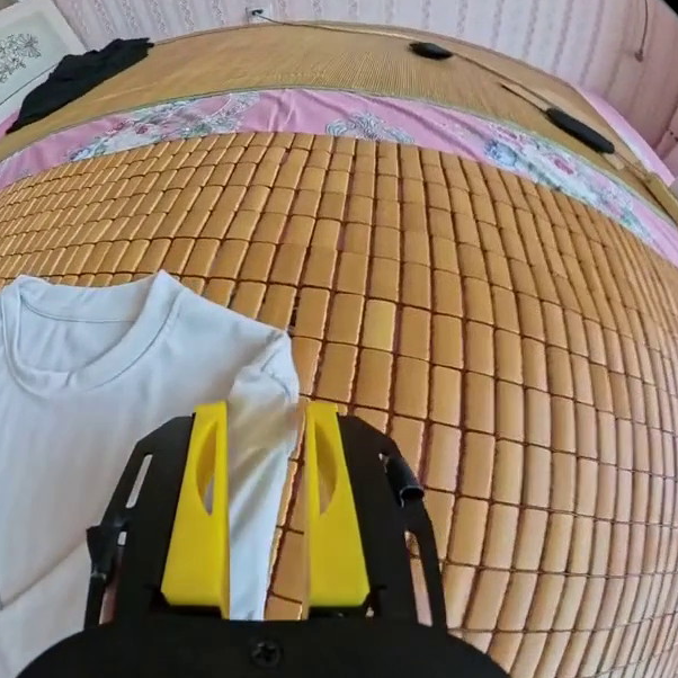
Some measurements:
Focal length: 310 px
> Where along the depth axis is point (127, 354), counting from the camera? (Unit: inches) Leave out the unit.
8.7
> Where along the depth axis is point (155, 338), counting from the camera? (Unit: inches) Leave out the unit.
9.0
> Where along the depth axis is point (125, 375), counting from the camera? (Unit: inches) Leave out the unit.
8.5
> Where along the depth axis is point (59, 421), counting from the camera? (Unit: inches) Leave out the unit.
7.5
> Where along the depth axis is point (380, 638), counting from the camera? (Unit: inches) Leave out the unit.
1.5
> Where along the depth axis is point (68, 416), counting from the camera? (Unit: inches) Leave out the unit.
7.7
